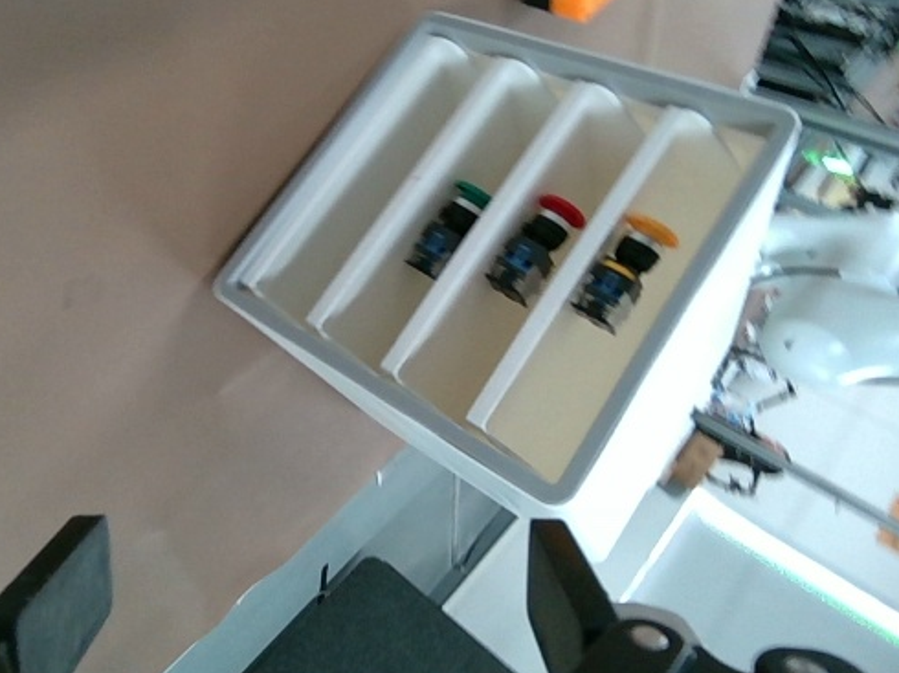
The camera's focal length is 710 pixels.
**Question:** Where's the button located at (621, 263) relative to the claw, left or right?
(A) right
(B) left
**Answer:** (A) right

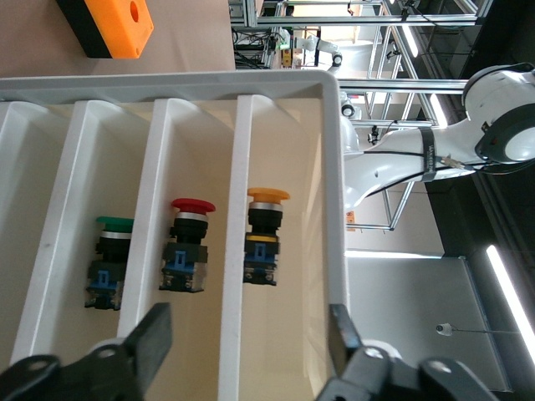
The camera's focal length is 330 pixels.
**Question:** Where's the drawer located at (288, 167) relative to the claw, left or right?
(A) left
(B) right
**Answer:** (B) right

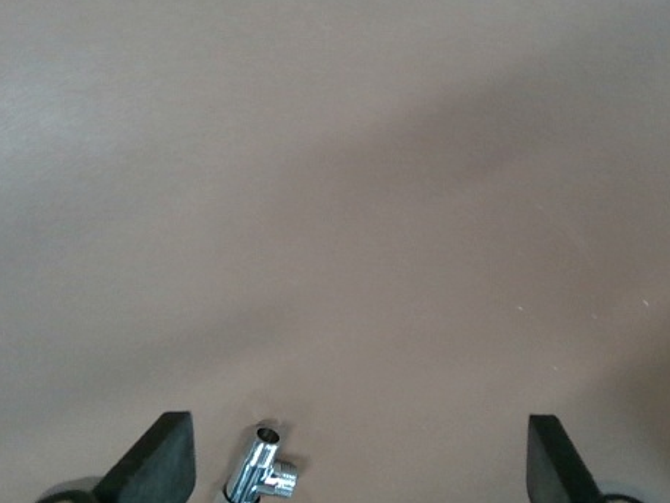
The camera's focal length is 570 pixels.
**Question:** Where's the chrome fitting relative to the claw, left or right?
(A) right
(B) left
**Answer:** (B) left

